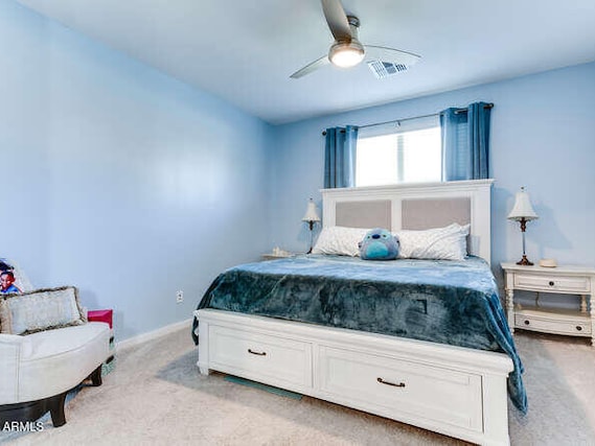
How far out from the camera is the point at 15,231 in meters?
2.14

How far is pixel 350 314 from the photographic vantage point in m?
1.76

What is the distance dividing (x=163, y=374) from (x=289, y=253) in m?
2.33

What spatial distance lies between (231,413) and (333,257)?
1667mm

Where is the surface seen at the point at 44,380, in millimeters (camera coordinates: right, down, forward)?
(-1221, 762, 1543)

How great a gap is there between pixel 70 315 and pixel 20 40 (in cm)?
191

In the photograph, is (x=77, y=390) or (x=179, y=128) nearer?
(x=77, y=390)

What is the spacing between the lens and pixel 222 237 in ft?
12.6

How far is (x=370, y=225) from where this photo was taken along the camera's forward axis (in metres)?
3.70

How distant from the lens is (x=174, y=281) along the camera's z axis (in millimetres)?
3254

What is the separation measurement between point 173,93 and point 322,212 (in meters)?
2.24

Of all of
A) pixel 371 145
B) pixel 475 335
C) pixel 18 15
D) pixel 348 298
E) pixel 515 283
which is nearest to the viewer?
pixel 475 335

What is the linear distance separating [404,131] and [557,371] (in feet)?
9.07

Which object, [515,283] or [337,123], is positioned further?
[337,123]

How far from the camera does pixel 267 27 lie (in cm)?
242

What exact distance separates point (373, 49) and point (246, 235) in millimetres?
2742

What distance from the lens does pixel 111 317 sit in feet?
7.56

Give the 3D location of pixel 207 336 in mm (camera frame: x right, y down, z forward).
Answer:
(-624, 792, 2207)

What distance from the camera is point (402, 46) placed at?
8.79 feet

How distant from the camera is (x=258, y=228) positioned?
449 cm

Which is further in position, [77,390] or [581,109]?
[581,109]

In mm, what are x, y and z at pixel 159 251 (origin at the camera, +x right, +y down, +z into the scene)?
(-1343, 275, 3100)

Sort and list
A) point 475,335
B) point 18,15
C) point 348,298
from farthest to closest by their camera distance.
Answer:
point 18,15
point 348,298
point 475,335
